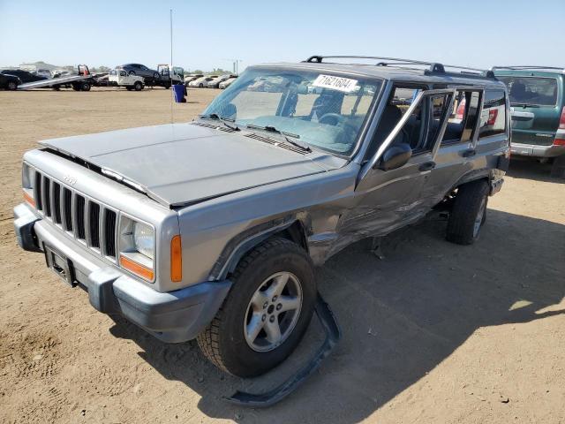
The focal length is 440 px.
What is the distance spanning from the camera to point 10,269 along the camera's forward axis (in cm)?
396

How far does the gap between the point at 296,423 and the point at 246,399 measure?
32cm

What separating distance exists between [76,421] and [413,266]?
3.44 meters

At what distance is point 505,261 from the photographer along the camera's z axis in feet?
16.5

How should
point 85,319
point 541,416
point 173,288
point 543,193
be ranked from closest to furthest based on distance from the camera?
1. point 173,288
2. point 541,416
3. point 85,319
4. point 543,193

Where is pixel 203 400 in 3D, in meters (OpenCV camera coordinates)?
(-0.48, 1.15, 2.68)

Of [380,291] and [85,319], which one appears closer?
[85,319]

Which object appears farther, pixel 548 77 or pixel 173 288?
pixel 548 77

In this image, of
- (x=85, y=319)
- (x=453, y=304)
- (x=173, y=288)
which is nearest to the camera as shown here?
(x=173, y=288)

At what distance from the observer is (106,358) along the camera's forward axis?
2957 mm

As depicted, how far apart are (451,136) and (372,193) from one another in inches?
63.7

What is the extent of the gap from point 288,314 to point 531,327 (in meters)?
2.16

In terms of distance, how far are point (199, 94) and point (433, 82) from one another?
104ft

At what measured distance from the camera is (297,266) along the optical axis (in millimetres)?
2834

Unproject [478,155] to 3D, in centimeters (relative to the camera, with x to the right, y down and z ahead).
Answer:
(217, -62, 486)

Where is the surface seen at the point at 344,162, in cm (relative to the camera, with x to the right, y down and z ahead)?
(45, -36, 317)

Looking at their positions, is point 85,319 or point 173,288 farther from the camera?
point 85,319

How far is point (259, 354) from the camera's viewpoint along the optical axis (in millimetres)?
2797

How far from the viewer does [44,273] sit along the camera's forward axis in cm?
394

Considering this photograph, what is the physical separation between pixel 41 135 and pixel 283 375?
10.4 metres

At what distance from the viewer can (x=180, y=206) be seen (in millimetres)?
2260

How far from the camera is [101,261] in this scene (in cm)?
255

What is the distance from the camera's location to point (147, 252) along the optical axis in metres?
2.32
